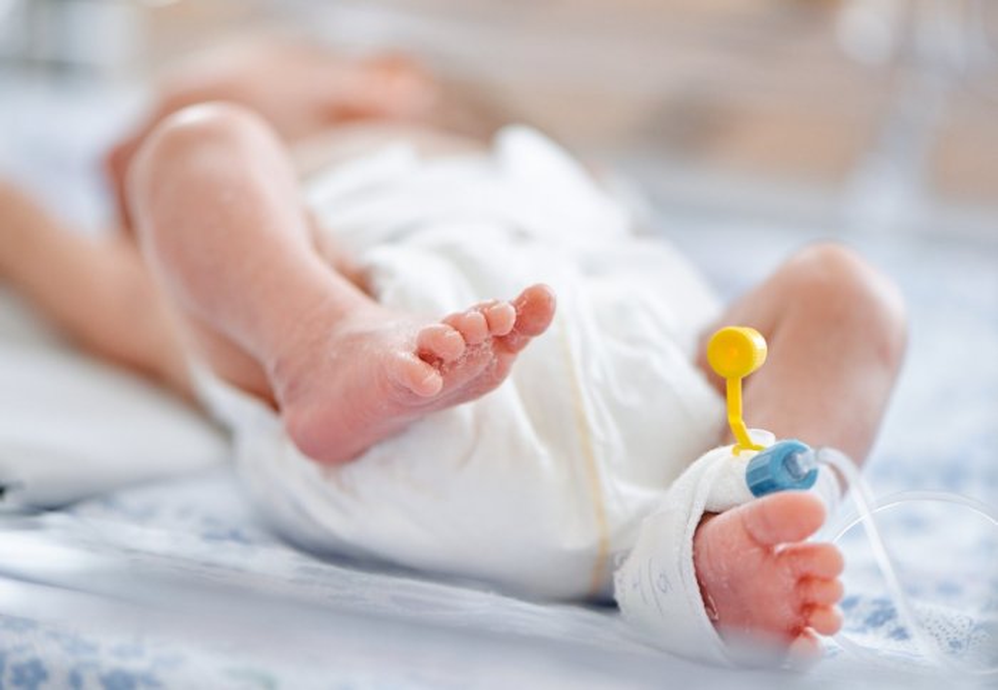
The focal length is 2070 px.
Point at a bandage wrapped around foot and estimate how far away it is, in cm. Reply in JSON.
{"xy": [672, 555], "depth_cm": 46.6}
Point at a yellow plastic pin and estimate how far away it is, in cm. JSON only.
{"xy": [733, 369], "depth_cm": 47.8}
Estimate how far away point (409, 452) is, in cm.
51.9
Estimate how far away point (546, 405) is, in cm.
52.6
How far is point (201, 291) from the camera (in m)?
0.555
